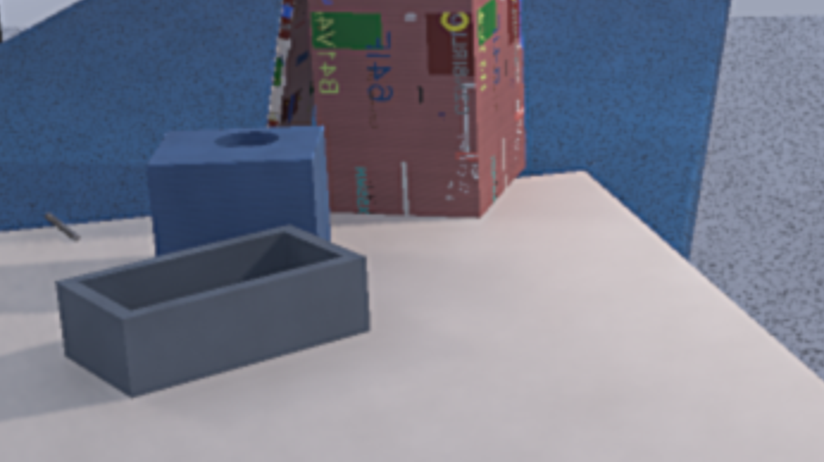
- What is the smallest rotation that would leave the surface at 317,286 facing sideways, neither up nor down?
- 0 degrees
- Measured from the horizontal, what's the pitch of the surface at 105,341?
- 90 degrees
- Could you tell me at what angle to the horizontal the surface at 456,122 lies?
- 90 degrees
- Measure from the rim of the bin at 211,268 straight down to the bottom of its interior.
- 1 inch
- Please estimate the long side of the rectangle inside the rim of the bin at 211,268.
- 4 inches
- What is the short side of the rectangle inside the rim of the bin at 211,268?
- 2 inches
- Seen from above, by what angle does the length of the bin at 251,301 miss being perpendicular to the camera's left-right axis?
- 56 degrees
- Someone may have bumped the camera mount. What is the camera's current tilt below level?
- 17 degrees
